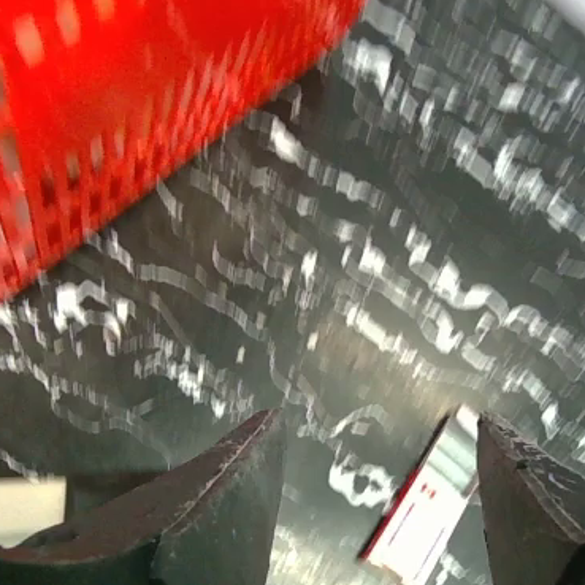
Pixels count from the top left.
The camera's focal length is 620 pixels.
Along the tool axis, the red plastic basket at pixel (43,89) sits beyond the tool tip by 12 cm.
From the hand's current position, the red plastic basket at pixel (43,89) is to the left.
